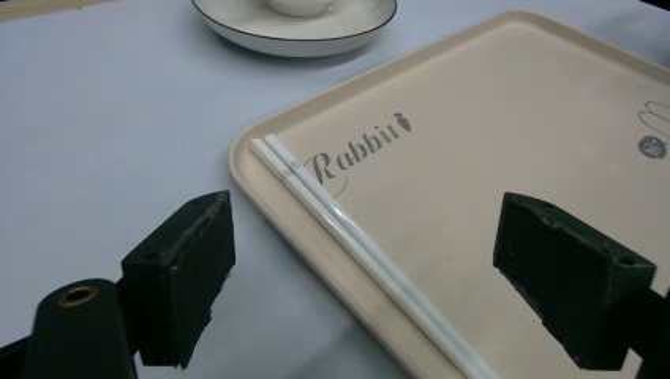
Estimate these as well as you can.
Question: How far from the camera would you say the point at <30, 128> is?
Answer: 0.219 m

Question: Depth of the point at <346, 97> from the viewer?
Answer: 0.260 m

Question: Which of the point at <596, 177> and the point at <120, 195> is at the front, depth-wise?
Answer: The point at <120, 195>

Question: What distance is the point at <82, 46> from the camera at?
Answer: 0.278 m

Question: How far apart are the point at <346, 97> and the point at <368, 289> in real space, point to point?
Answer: 0.150 m

